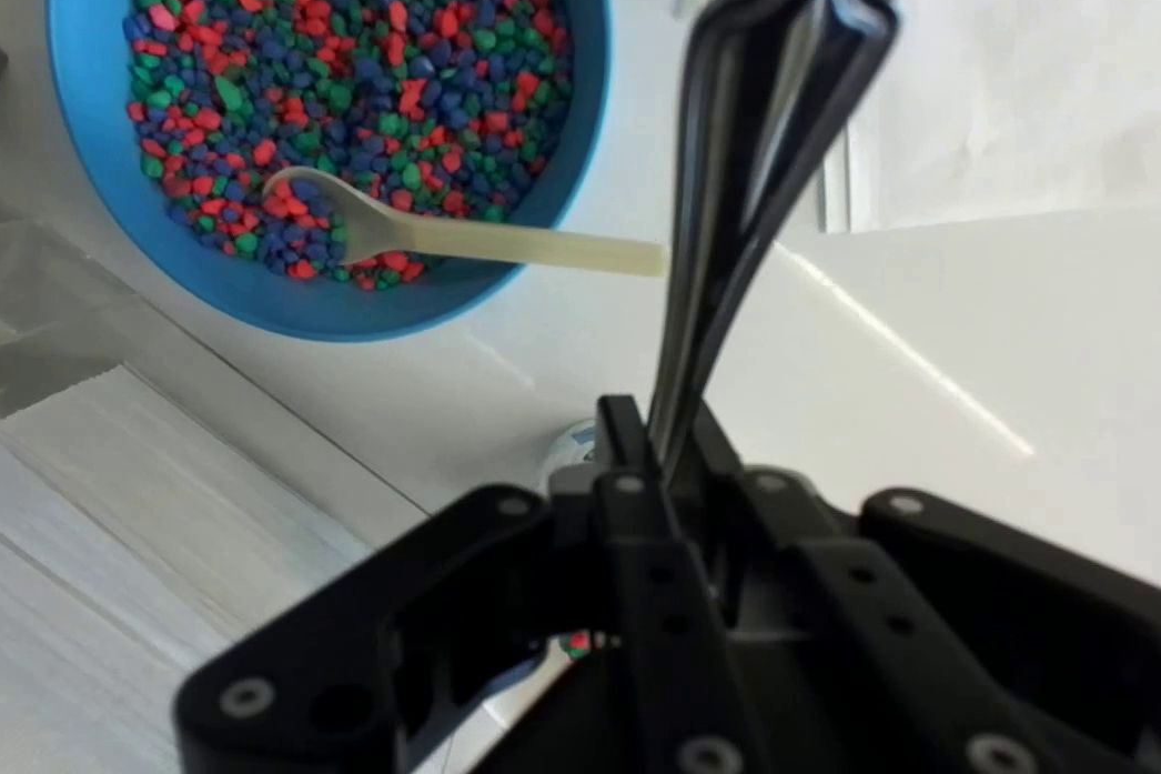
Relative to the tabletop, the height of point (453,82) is 3.9 centimetres.
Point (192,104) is 4.1 centimetres above the tabletop.
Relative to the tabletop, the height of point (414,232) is 6.2 centimetres.
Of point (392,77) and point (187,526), point (392,77) is lower.
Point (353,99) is 2.2 centimetres above the tabletop.
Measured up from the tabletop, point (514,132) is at 3.9 centimetres.
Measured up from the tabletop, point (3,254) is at 0.0 centimetres.
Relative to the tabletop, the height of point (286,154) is 3.3 centimetres.
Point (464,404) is 0.0 centimetres above the tabletop.
